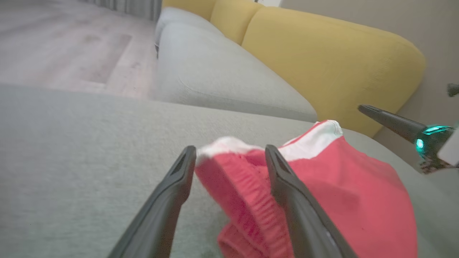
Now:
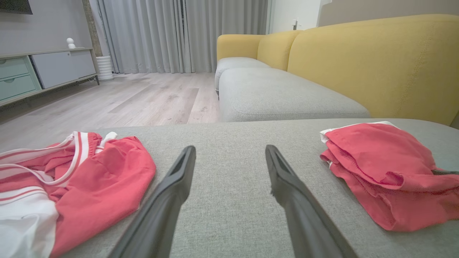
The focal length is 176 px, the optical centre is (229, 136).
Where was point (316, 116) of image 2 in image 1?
[273, 110]
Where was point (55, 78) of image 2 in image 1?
out of view
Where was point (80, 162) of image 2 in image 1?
out of view
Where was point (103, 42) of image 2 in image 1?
out of view
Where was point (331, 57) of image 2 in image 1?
[291, 45]
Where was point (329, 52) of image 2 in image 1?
[290, 40]
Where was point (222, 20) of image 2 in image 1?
out of view
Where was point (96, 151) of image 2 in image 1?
out of view
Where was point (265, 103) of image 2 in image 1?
[221, 83]
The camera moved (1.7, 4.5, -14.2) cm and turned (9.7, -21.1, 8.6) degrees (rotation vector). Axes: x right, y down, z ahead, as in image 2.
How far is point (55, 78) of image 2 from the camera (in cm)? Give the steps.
In image 1: out of view, so can't triangulate
Depth by eye ~ 174.1 cm
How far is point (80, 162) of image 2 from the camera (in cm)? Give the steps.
In image 1: out of view, so can't triangulate
Depth by eye ~ 22.5 cm
